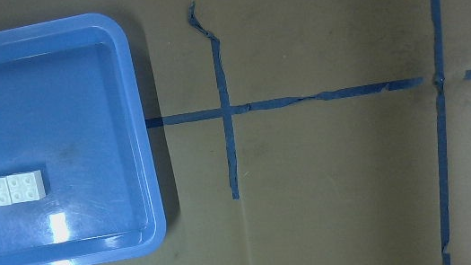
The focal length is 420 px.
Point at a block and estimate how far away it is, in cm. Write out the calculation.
Location: (26, 185)
Edge pixels: (9, 190), (42, 184)
Apparent span = √((42 − 9)² + (190 − 184)²) = 34 px
Physical span ≈ 3.6 cm
Distance from the camera = focal length × physical span / apparent span = 420 × 3.6 / 34 = 44.5 cm
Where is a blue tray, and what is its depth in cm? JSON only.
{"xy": [38, 96], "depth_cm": 47.3}
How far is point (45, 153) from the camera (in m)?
0.486
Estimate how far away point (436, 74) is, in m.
0.458
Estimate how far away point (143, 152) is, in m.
0.453
